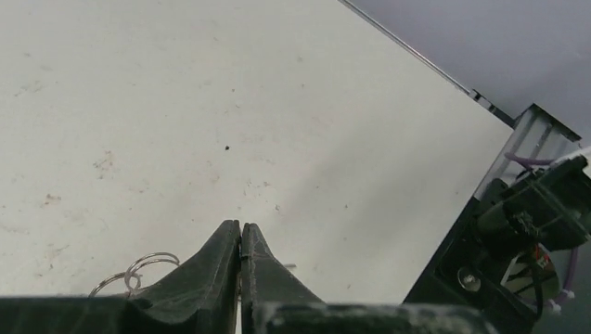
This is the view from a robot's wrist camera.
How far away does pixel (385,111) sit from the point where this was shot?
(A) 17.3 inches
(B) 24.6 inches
(B)
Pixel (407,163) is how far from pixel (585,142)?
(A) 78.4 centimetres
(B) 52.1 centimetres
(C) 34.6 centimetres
(C)
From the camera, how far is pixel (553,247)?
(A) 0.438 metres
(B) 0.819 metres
(A)
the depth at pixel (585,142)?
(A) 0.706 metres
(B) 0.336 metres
(A)
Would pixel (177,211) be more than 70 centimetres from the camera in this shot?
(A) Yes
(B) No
(B)
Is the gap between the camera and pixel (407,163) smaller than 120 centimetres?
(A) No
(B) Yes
(B)
